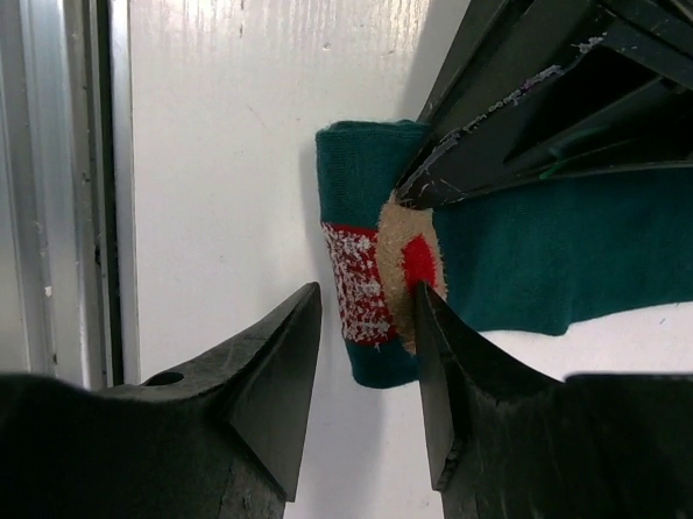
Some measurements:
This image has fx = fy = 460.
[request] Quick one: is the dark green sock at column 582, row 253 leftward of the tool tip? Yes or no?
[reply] no
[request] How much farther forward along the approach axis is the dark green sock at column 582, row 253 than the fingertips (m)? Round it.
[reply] 0.03 m
